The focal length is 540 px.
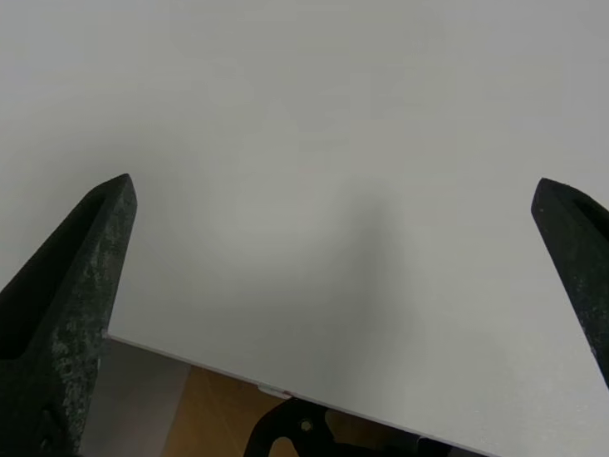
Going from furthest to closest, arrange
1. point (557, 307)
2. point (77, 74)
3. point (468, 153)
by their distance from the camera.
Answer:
point (77, 74) > point (468, 153) > point (557, 307)

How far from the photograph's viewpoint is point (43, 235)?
0.213 meters

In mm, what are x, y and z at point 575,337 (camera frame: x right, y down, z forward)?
(94, 38, 188)

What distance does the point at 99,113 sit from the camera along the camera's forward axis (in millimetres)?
232

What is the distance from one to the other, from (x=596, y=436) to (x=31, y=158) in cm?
23.9

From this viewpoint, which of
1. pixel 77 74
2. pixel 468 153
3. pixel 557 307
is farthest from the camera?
pixel 77 74

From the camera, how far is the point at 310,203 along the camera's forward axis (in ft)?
0.693

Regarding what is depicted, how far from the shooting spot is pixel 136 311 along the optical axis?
20.0cm

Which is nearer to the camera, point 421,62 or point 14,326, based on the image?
point 14,326

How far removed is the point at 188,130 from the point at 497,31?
0.467 feet

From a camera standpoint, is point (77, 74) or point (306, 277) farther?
point (77, 74)

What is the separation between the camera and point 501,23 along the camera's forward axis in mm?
236

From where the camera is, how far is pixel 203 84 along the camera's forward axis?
23.4cm

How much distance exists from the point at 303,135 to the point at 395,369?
0.099 meters

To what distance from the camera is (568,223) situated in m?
0.107

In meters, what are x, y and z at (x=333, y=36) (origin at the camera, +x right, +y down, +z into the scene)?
(0.013, -0.086, 0.239)

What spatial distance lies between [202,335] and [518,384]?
11.1 centimetres

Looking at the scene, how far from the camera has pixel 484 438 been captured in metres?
0.179

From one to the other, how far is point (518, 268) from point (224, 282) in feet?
0.356

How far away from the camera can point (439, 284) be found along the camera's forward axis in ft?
0.647

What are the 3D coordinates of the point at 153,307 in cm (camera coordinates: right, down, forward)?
(-5.7, 3.0, 20.0)

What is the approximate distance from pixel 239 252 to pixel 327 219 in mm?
36

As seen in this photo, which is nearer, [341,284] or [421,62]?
[341,284]
